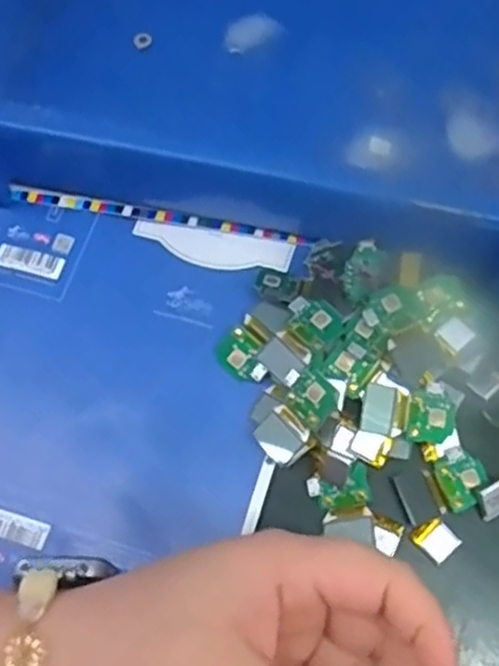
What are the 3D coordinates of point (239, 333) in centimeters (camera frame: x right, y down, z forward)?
(-0.4, 0.0, 32.9)

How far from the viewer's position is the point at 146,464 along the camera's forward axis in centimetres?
31.8

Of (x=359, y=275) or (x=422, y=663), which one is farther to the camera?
(x=359, y=275)

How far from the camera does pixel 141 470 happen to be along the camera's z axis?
1.043 feet

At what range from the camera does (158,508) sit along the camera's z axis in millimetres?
312

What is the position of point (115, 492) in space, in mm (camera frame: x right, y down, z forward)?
(-56, 68, 316)

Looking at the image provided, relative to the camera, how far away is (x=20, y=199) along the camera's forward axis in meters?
0.368

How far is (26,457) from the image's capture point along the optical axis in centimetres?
32.7

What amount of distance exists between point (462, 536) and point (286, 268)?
0.143 metres

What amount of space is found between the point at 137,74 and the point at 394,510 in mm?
248

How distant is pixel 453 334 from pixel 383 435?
0.055m

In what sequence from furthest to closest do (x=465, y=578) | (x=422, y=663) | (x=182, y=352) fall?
(x=182, y=352) > (x=465, y=578) > (x=422, y=663)

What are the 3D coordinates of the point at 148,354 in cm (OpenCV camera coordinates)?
(-4.5, 1.0, 33.6)

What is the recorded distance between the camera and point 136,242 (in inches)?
14.12

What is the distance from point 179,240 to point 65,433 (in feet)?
0.340

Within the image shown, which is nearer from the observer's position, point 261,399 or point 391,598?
point 391,598

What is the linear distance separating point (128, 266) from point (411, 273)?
0.430ft

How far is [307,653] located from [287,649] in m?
0.011

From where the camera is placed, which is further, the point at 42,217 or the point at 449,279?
the point at 42,217

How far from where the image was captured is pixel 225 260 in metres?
0.350

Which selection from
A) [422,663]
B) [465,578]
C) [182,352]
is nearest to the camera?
[422,663]

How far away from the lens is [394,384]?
0.311m

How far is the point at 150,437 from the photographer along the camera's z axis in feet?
1.052
